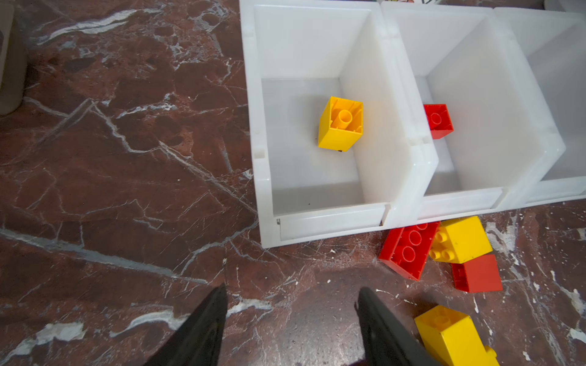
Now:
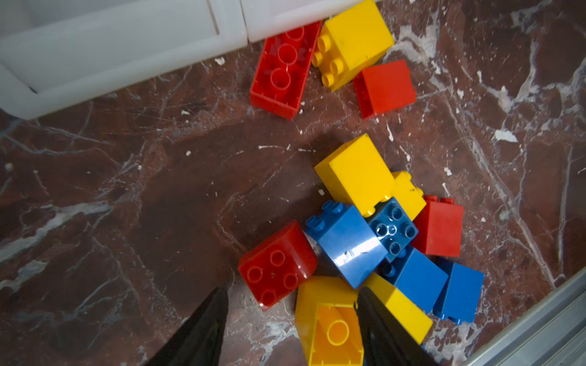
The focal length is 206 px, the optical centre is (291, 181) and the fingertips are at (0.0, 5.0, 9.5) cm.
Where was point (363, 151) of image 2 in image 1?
[468, 330]
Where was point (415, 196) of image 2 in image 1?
out of view
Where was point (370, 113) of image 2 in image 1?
[464, 289]
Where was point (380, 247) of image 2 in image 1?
out of view
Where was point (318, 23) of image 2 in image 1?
[437, 222]
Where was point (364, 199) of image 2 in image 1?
out of view
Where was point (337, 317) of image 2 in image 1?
out of view
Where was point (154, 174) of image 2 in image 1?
[304, 290]
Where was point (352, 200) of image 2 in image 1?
out of view
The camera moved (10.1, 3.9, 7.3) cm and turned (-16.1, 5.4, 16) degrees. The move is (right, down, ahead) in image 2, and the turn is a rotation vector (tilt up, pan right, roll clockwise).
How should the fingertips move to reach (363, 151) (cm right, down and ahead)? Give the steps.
Match in image 1: (468, 330)
Lens distortion: small
Corrected for the turn = (468, 330) rotated by (16.1, -5.4, -16) degrees = (441, 209)
Disparity in x = 441 - 363 = 78 px
Pixels from centre = 441 - 291 = 150 px
Depth = (focal length * move right - pixels from centre * move ahead) / disparity = (206 * 10.1 - 150 * 7.3) / 78 = (2080.6 - 1095) / 78 = 985.6 / 78 = 12.6 cm
Right of the camera = (x - centre x) * depth / focal length = (363 - 291) * 12.6 / 206 = 4.4 cm
Down from the camera = (y - centre y) * depth / focal length = (151 - 181) * 12.6 / 206 = -1.8 cm
Offset = (right, down, depth) - fingertips = (4.4, -1.8, 12.6) - (0.0, 5.0, 9.5) = (4.4, -6.8, 3.1) cm
Would the fingertips close on that exact spot? no
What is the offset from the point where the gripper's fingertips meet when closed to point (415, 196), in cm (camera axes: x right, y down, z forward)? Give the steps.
Match in image 1: out of view, so can't triangulate
Depth ≈ 15.5 cm
Right of the camera = (x - centre x) * depth / focal length = (415 - 291) * 15.5 / 206 = 9.3 cm
Down from the camera = (y - centre y) * depth / focal length = (196 - 181) * 15.5 / 206 = 1.1 cm
Offset = (right, down, depth) - fingertips = (9.3, 1.1, 15.5) - (0.0, 5.0, 9.5) = (9.3, -3.9, 6.0) cm
Would the fingertips close on that exact spot? no
